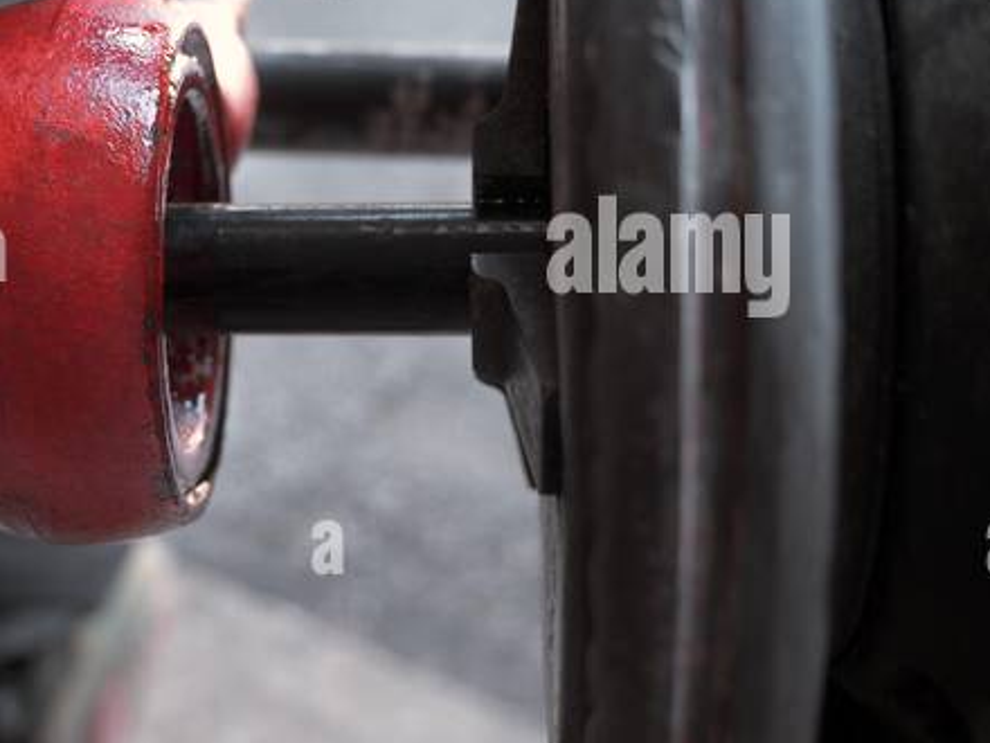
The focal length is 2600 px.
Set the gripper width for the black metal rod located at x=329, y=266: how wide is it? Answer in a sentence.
A grasp on the black metal rod located at x=329, y=266 requires a jaw opening of about 1.2 inches.
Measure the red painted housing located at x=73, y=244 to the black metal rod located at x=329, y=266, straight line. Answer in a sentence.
The distance separating the red painted housing located at x=73, y=244 and the black metal rod located at x=329, y=266 is roughly 2.4 inches.
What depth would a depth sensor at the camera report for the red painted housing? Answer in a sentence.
In camera coordinates, the red painted housing has a depth of 24.2 inches.
